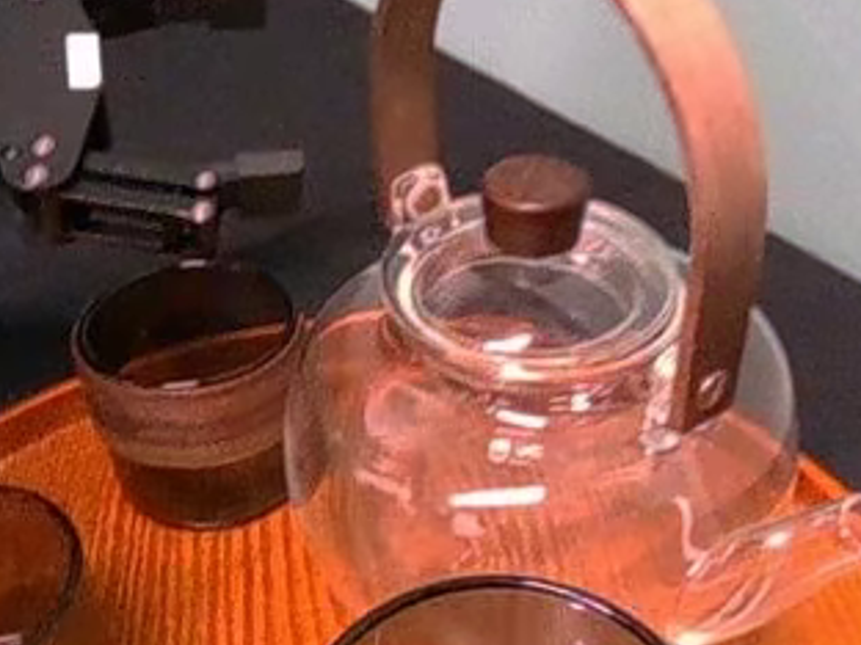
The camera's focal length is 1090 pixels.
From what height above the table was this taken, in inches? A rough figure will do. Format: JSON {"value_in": 10}
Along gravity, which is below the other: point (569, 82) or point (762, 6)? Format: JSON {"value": "point (569, 82)"}
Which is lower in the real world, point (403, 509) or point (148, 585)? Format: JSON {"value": "point (148, 585)"}
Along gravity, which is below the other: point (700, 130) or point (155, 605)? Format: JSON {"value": "point (155, 605)"}
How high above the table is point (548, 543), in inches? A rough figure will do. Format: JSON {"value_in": 2}
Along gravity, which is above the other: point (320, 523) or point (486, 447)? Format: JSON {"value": "point (486, 447)"}
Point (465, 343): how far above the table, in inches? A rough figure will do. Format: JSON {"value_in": 4}
